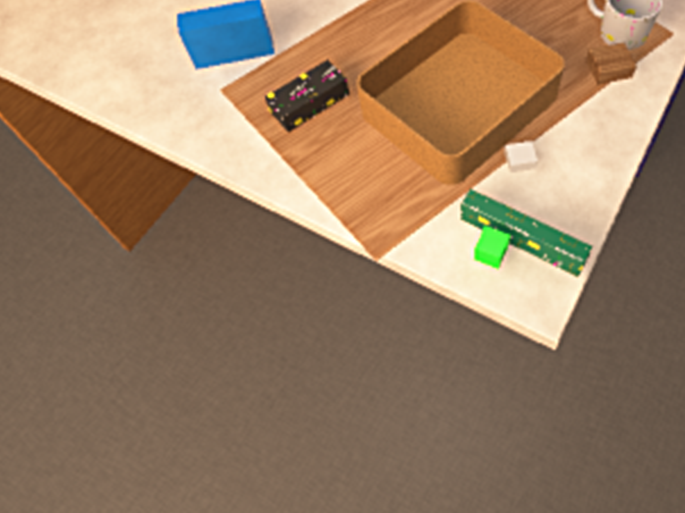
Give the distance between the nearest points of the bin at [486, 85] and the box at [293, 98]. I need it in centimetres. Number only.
3.2

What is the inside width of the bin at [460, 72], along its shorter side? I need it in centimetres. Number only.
19.3

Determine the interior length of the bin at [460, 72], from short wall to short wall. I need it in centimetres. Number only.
23.3

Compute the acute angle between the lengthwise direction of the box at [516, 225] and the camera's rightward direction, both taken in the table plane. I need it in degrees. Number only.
34

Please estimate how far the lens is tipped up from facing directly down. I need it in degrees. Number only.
28

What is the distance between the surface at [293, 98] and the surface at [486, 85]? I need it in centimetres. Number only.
28.7

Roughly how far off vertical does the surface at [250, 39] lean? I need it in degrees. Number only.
0

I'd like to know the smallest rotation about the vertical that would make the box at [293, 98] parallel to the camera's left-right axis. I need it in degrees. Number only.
35

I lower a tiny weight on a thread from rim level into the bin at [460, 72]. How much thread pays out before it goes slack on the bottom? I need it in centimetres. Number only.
6.3

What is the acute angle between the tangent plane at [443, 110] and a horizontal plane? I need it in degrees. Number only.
0

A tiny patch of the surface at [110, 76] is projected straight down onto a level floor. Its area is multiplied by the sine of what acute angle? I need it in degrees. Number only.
90

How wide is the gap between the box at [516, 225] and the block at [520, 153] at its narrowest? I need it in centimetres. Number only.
7.3

